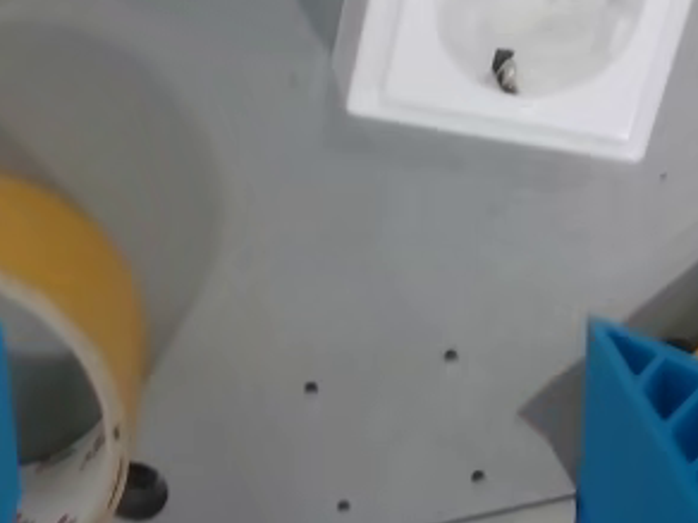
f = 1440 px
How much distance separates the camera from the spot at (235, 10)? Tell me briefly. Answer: The depth of the spot at (235, 10) is 32.8 cm.
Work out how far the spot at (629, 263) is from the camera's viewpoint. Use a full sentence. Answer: From the viewpoint of this photo, the spot at (629, 263) is 35.6 cm away.
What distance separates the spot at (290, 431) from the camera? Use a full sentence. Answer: The camera's distance to the spot at (290, 431) comes out to 37.0 cm.
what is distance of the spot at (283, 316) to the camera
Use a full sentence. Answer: The camera is separated from the spot at (283, 316) by 35.7 cm.
